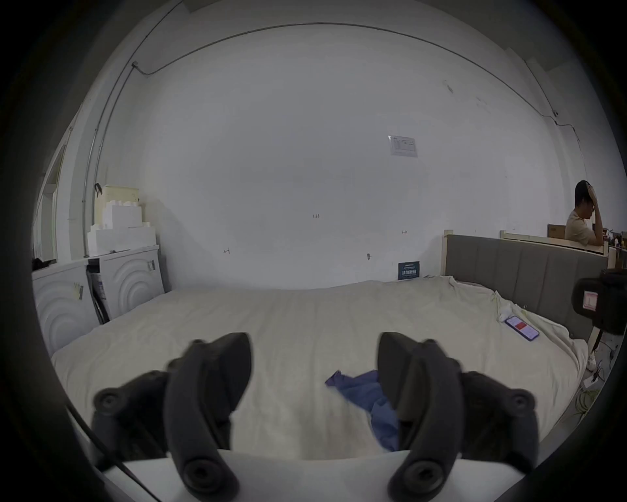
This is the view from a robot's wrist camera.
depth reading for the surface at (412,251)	120.1 cm.
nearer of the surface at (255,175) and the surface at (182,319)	The surface at (182,319).
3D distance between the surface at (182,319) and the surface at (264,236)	71.9 cm.
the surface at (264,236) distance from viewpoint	120.0 cm.
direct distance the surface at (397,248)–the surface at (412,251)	12.2 cm.
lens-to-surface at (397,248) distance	120.0 cm.
